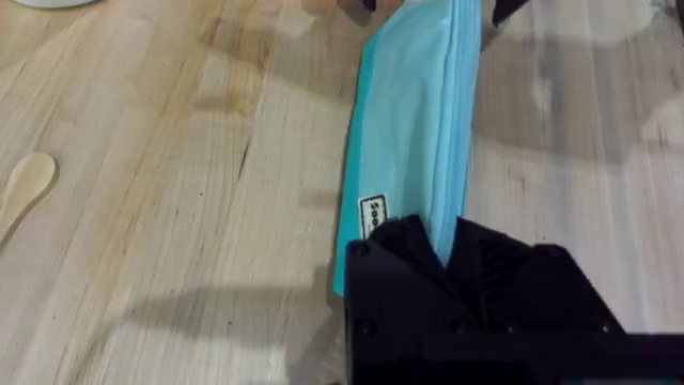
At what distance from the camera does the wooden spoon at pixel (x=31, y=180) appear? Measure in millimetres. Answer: It's about 254 millimetres away.
